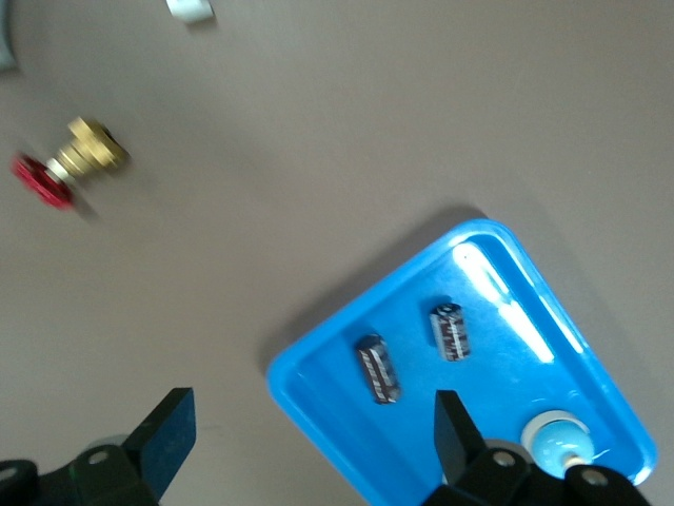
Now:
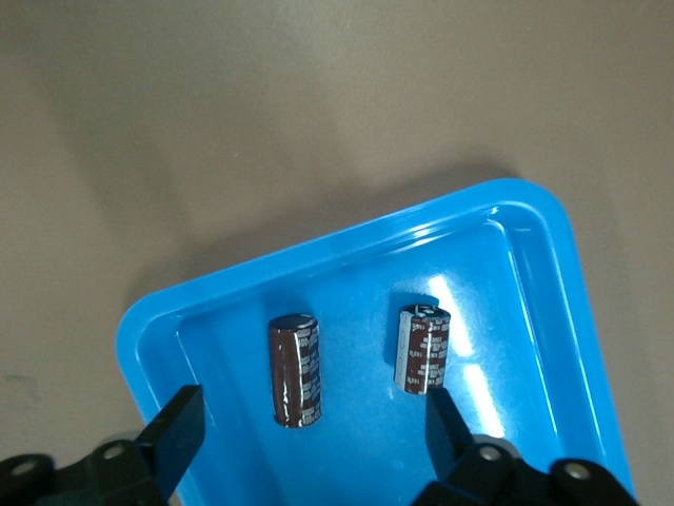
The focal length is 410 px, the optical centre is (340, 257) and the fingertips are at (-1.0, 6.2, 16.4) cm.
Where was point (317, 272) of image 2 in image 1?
[371, 307]
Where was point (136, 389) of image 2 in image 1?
[289, 412]
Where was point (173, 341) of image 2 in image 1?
[298, 377]
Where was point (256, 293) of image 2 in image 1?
[339, 332]
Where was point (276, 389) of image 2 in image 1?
[370, 384]
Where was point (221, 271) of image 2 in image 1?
[317, 329]
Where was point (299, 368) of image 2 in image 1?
[380, 368]
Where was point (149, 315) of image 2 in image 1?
[281, 367]
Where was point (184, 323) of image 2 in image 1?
[301, 363]
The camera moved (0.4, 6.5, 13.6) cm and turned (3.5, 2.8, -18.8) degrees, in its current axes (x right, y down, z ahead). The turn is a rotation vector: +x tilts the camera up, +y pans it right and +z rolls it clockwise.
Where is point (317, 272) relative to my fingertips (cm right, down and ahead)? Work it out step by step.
In image 1: (371, 307)
Lens distortion: small
With the camera's turn undone = (371, 307) rotated by (-3.5, -2.8, 18.8) degrees = (329, 336)
Disparity in y = 336 - 272 = 64 px
Pixels from centre = 336 - 257 = 79 px
Depth = (focal length · move down - pixels from centre · move ahead) / disparity = (410 · 6.5 - 79 · 13.6) / 64 = (2665 - 1074.4) / 64 = 1590.6 / 64 = 24.9 cm
Right of the camera = (x - centre x) · depth / focal length = (317 - 340) · 24.9 / 410 = -1.4 cm
Down from the camera = (y - centre y) · depth / focal length = (272 - 257) · 24.9 / 410 = 0.9 cm
Offset = (right, down, depth) - fingertips = (-1.4, 0.9, 24.9) - (-1.0, 6.2, 16.4) = (-0.4, -5.3, 8.5) cm
If I closed now, would that point be between the fingertips? no
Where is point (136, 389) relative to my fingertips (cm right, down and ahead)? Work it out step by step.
In image 1: (289, 412)
Lens distortion: small
With the camera's turn undone = (289, 412) rotated by (-3.5, -2.8, 18.8) degrees = (214, 414)
Disparity in x = 214 - 136 = 78 px
Pixels from centre = 214 - 340 = -126 px
Depth = (focal length · move right - pixels from centre · move ahead) / disparity = (410 · 0.4 - (-126) · 13.6) / 78 = (164 - (-1713.6)) / 78 = 1877.6 / 78 = 24.1 cm
Right of the camera ≈ -12.2 cm
Down from the camera ≈ 7.8 cm
Offset = (right, down, depth) - fingertips = (-12.2, 7.8, 24.1) - (-1.0, 6.2, 16.4) = (-11.2, 1.6, 7.7) cm
If I closed now, would that point be between the fingertips? no
